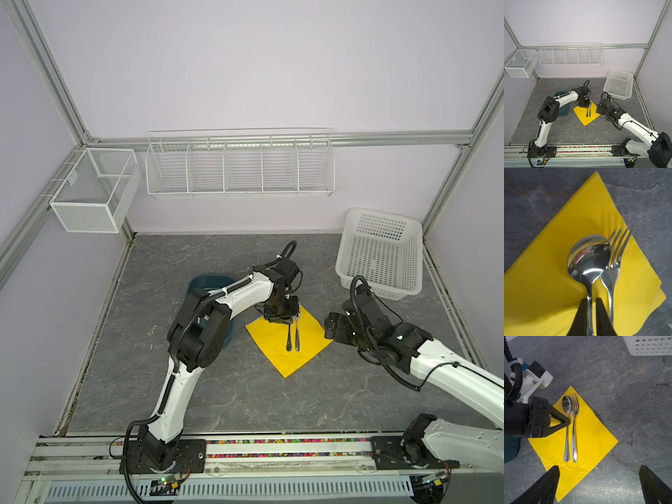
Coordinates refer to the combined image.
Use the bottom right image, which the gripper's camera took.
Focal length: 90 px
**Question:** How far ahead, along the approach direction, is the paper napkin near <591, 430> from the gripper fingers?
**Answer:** The fingertips would come level with the paper napkin near <591, 430> after a forward move of 136 mm.

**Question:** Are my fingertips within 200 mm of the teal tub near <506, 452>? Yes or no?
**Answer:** no

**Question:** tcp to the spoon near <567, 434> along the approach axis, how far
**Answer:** The forward distance from the fingertips along the approach axis to the spoon near <567, 434> is 147 mm.

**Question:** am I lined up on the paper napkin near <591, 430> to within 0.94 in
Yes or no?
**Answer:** no

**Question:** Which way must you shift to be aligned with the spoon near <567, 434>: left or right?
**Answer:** Compared with the jaws, the spoon near <567, 434> is off to the left.

